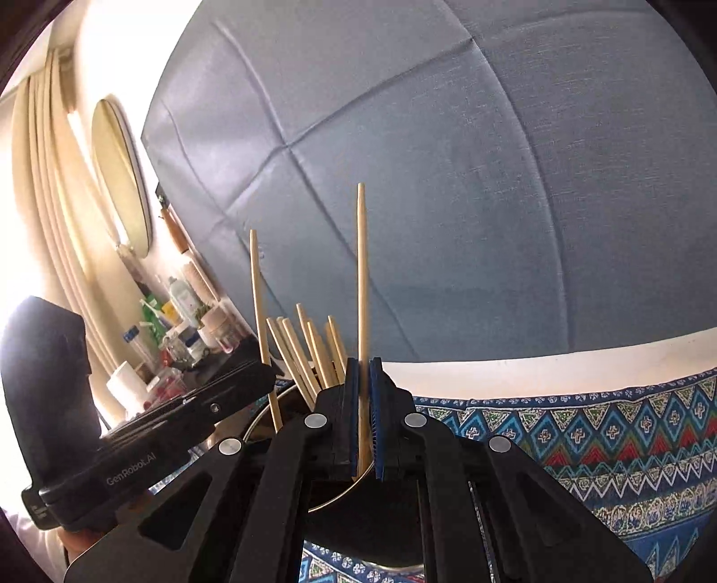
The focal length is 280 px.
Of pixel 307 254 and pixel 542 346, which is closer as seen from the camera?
pixel 542 346

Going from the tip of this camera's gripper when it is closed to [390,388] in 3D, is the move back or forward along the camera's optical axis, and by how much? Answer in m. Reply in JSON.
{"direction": "back", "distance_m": 0.030}

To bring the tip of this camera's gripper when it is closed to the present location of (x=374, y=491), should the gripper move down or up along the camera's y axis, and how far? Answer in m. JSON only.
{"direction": "down", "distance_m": 0.040}

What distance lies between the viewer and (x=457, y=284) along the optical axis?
0.834 ft

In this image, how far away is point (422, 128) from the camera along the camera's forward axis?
18.0cm

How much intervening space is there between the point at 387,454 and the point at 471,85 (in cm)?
21.9

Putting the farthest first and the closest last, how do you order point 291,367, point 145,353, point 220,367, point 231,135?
point 145,353 > point 220,367 > point 231,135 > point 291,367

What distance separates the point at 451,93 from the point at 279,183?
0.21m

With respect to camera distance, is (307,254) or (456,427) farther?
(307,254)

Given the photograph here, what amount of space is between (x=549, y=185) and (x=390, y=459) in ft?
0.67

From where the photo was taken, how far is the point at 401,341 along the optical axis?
1.146 ft

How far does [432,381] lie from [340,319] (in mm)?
150

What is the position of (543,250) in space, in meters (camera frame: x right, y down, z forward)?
(0.152, -0.040, 0.187)

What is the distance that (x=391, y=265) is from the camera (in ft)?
0.92

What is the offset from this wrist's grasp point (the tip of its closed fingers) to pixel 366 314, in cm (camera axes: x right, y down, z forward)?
(0.3, -2.9, 0.2)

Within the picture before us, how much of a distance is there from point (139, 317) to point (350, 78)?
1.07 meters

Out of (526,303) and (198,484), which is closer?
(198,484)

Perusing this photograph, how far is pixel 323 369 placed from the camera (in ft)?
0.51

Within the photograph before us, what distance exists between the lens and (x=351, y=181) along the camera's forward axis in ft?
0.79

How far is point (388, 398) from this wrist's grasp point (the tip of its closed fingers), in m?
0.04

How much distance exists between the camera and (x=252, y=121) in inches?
9.79

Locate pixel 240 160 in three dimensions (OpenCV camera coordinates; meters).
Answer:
(-0.146, -0.172, 0.293)

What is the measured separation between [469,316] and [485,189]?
0.13 m

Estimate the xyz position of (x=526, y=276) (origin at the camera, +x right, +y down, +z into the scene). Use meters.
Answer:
(0.148, -0.019, 0.210)

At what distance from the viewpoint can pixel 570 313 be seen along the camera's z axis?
0.20m

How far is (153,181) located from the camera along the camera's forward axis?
0.46 m

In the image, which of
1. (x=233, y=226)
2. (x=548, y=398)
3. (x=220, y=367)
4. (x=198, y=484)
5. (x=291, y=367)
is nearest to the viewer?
(x=198, y=484)
